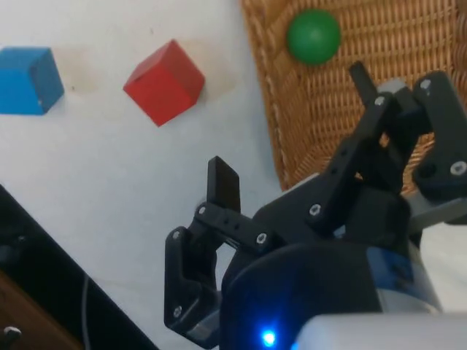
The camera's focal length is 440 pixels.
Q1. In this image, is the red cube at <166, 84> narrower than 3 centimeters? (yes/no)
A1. No.

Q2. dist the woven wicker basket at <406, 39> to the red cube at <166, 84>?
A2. 21 centimeters.

